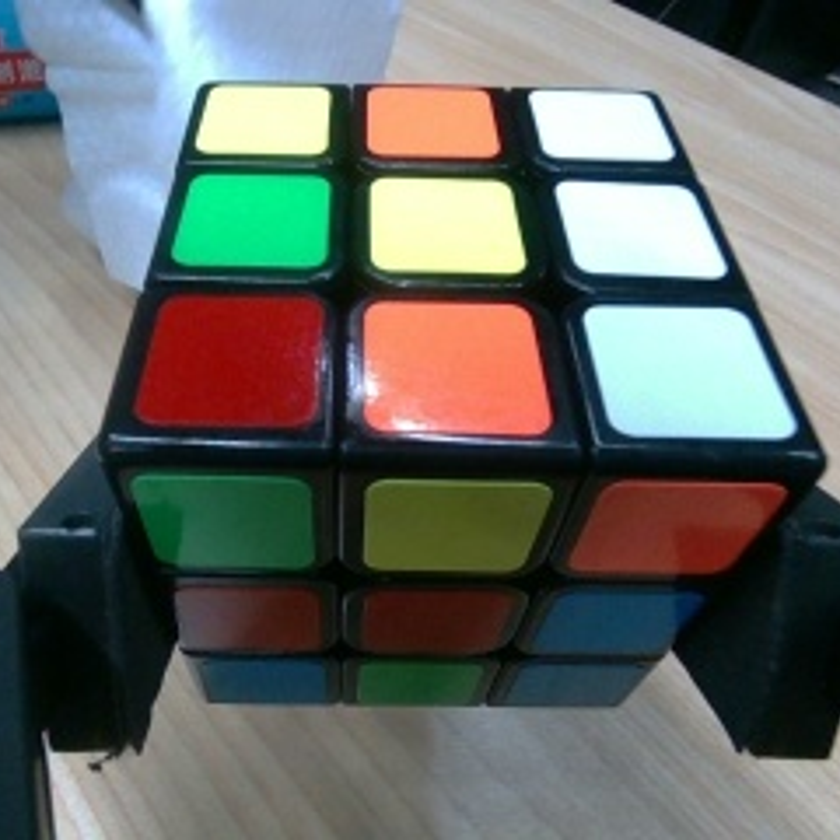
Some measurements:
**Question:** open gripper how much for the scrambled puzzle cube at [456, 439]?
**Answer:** 6.0 centimetres

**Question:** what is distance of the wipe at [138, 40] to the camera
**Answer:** 16.8 centimetres

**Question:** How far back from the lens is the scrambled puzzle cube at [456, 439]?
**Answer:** 6.4 centimetres

